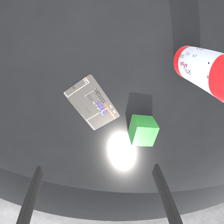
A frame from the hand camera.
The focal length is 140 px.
> How far off is the card located at (91, 102) from the cube located at (143, 131)?
~3.6 in
> Who's farther from the camera here, point (11, 169) or the cube located at (143, 131)?
point (11, 169)
> What depth would a depth sensor at the camera report for the bottle located at (214, 73)?
~4.6 in
